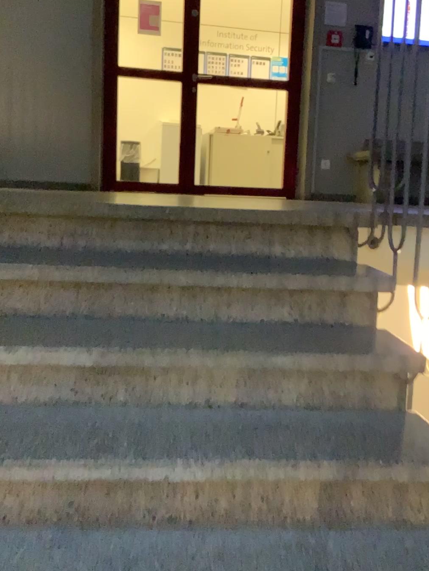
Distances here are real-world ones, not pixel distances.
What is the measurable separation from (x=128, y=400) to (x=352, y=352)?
0.61 meters

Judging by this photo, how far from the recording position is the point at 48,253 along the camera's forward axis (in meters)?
2.03

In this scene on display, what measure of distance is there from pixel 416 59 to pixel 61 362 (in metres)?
1.51

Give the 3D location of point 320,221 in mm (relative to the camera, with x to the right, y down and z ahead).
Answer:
(360, -217, 2315)

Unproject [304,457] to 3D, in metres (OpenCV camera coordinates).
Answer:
(0.20, 0.38, 1.51)

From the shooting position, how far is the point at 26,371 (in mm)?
1753

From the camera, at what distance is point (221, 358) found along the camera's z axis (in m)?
1.78

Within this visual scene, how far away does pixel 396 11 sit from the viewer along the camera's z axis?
7.36ft

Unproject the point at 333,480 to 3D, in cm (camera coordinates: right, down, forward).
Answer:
(26, 42, 149)

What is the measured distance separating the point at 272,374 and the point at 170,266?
0.48 m

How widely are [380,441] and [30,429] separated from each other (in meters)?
0.82

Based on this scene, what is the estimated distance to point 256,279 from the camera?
80.7 inches

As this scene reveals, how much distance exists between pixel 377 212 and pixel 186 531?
1.30 metres

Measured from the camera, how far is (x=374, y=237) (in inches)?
93.9

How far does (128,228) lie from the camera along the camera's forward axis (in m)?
2.29

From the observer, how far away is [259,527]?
1525 millimetres

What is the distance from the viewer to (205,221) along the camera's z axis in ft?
7.60

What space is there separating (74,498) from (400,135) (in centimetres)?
156
